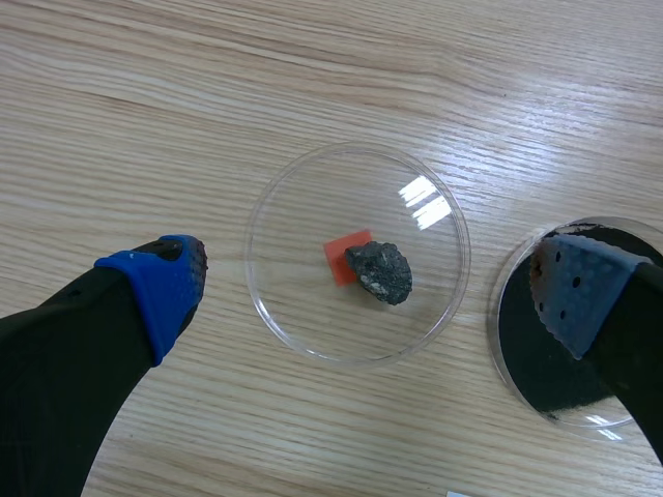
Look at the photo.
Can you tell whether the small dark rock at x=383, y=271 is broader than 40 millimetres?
Nope.
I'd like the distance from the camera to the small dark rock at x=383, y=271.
About 162 millimetres.
